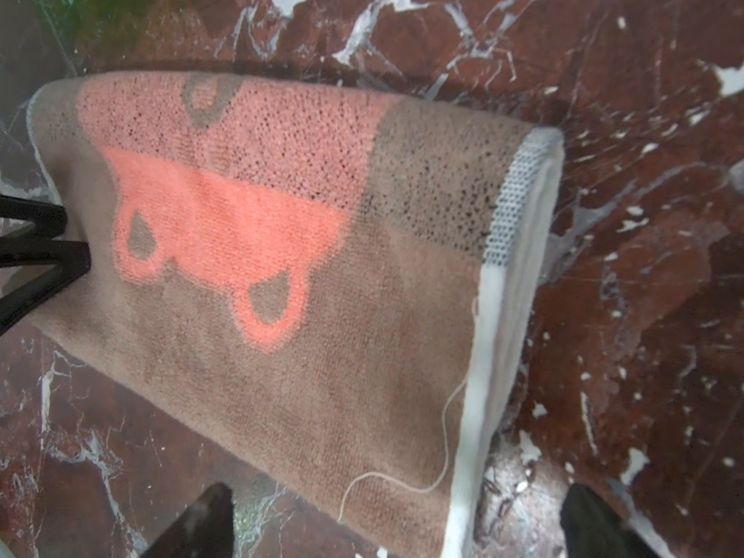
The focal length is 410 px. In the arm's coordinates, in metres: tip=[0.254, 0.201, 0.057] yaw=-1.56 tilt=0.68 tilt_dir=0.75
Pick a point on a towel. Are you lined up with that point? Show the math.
Towel: at (312, 230)
Going straight down, the gripper lands at: (438, 451)
Error right in the image ~ -0.044 m
Error up in the image ~ 0.062 m
Image right, in the arm's axes = (cos(yaw), sin(yaw)) = (cos(-1.56), sin(-1.56)) = (0.011, -1.000)
Image up, in the arm's axes = (-sin(yaw), cos(yaw)) = (1.000, 0.011)
Move = error right * image right + error up * image up = -0.044 * (0.011, -1.000) + 0.062 * (1.000, 0.011) = (0.062, 0.045) m
Goal = tip + move = (0.254, 0.201) + (0.062, 0.045) = (0.316, 0.246) m
Length of the move = sqrt(0.062**2 + 0.045**2) = 0.077 m
Lined up (within 0.02 m)? 0.077 >= 0.02, so no
